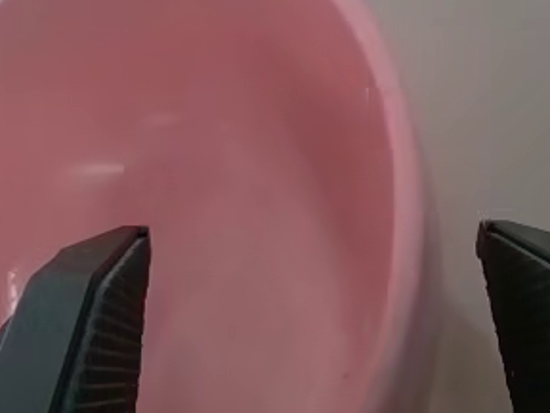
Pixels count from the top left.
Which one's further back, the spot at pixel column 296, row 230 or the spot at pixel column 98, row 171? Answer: spot at pixel column 98, row 171
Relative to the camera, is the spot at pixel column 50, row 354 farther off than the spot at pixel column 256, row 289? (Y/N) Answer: N
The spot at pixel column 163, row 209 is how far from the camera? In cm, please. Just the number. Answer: 17.6
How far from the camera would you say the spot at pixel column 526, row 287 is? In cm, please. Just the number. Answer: 8.8
